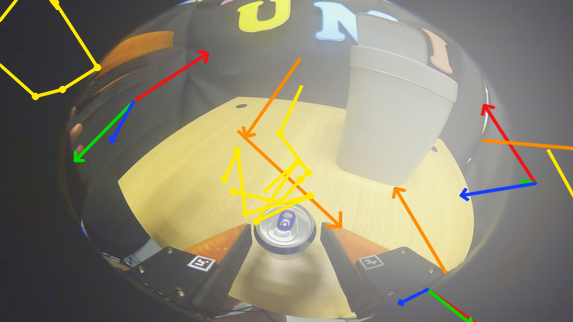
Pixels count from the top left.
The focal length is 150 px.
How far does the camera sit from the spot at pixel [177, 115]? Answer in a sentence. The spot at pixel [177, 115] lies at roughly 0.739 m from the camera.
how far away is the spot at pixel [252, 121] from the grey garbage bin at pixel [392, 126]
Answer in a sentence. Measured point to point, the grey garbage bin at pixel [392, 126] and the spot at pixel [252, 121] are 0.440 m apart.
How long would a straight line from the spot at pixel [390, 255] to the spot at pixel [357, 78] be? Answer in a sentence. As the crow flies, the spot at pixel [390, 255] to the spot at pixel [357, 78] is 0.256 m.
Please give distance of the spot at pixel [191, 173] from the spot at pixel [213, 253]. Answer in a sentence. Taking depth into account, the spot at pixel [191, 173] and the spot at pixel [213, 253] are 0.293 m apart.
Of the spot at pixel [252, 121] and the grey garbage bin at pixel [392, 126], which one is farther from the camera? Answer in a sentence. Between the grey garbage bin at pixel [392, 126] and the spot at pixel [252, 121], the one lying at greater depth is the spot at pixel [252, 121].
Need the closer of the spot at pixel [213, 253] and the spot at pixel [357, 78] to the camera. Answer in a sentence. Looking at the spot at pixel [213, 253] and the spot at pixel [357, 78], what sits nearer the lens is the spot at pixel [213, 253].
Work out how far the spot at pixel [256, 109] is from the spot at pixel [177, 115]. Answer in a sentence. The spot at pixel [256, 109] and the spot at pixel [177, 115] sit about 0.616 m from each other.
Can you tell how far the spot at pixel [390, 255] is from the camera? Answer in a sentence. The estimated depth of the spot at pixel [390, 255] from the camera is 0.059 m.
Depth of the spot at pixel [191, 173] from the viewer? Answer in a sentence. The distance between the lens and the spot at pixel [191, 173] is 0.307 m.
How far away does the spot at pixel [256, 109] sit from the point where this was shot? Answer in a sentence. Measured from the camera, the spot at pixel [256, 109] is 0.586 m away.
